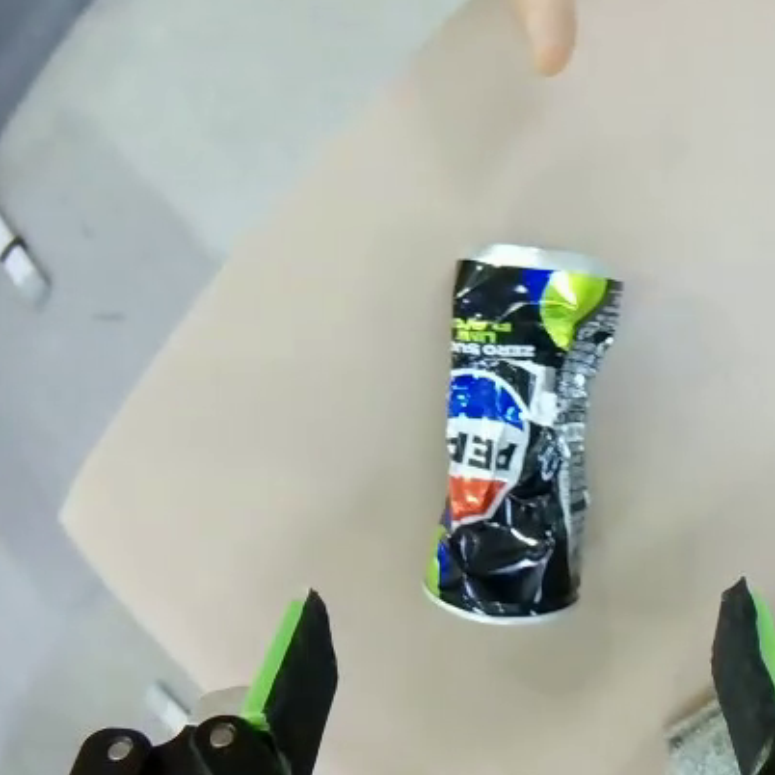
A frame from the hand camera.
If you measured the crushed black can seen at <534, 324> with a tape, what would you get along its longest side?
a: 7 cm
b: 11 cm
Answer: b
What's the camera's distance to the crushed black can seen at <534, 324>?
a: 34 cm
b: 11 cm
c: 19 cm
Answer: c
